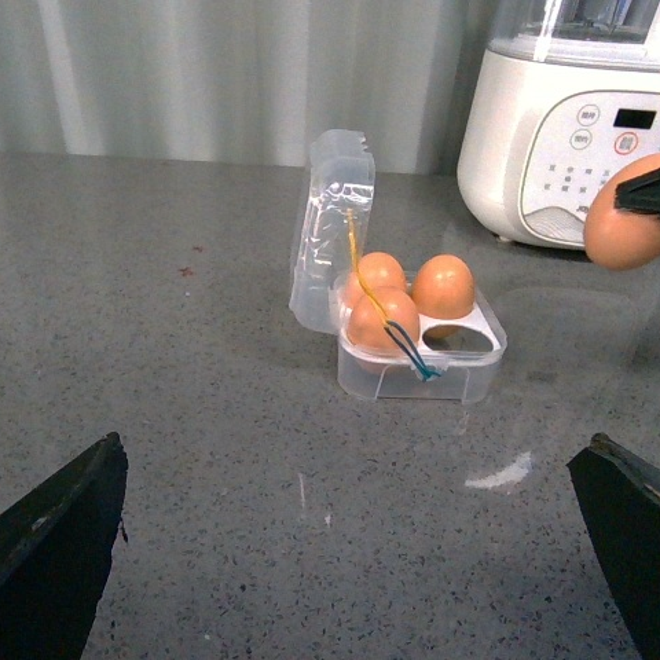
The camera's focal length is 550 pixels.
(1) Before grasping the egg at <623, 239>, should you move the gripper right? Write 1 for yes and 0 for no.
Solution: 1
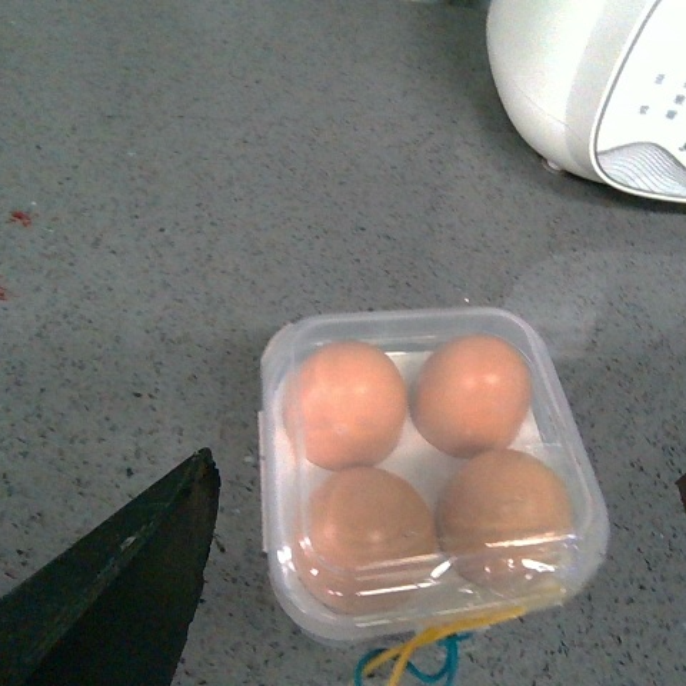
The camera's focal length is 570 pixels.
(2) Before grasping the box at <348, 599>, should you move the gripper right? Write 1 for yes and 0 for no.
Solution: 0
